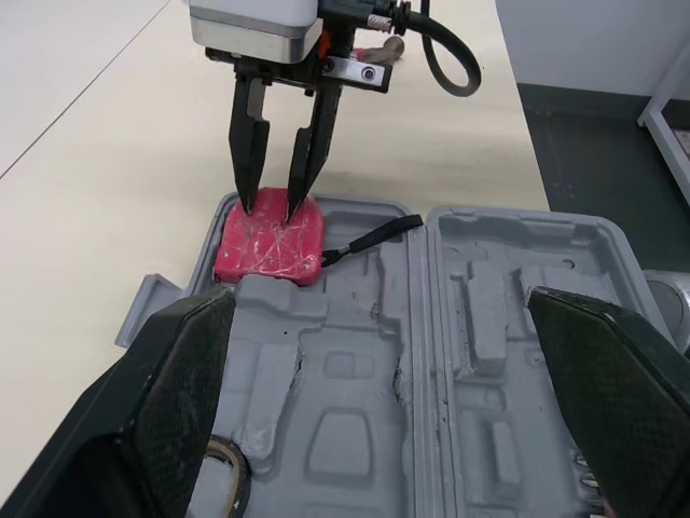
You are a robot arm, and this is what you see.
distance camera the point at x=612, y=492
2.8 inches.
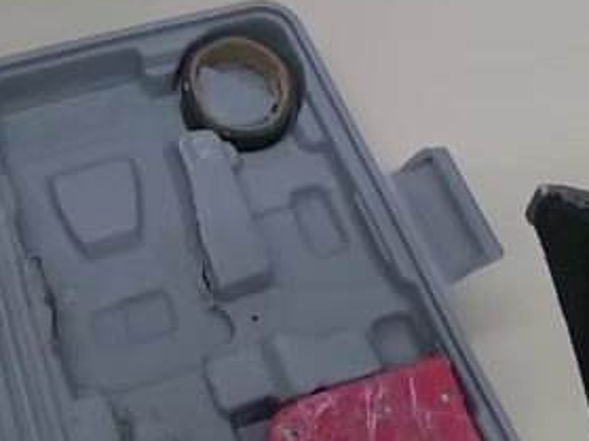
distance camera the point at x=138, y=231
10.2 inches.
